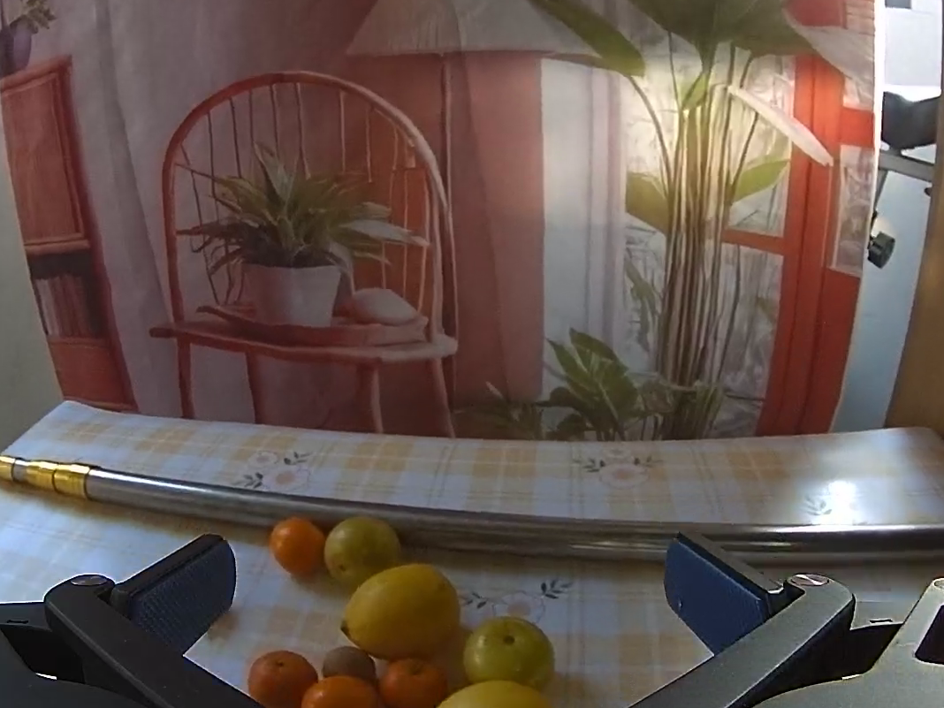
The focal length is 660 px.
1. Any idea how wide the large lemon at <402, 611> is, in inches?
2.5 in
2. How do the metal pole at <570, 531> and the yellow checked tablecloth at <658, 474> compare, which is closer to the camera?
The metal pole
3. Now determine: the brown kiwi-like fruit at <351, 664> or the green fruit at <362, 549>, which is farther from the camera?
The green fruit
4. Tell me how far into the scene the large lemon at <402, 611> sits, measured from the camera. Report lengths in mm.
331 mm
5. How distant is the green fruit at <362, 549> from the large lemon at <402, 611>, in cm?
6.7 cm
